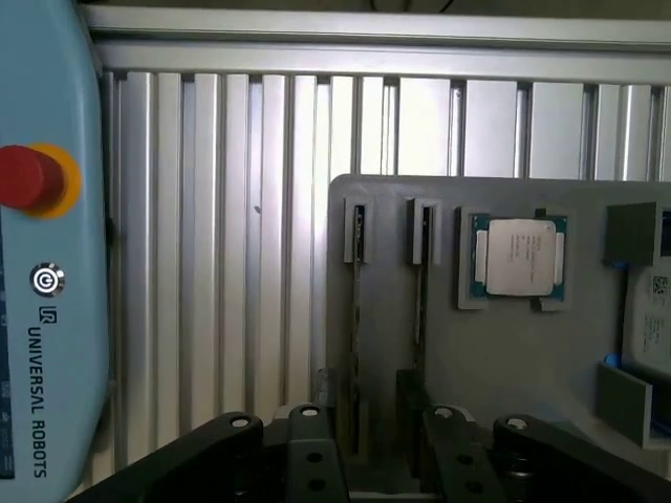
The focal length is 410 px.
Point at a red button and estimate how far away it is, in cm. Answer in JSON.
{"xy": [31, 177], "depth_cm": 18.4}
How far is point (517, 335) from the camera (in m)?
0.241
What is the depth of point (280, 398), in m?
0.252
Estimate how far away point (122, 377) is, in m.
0.250
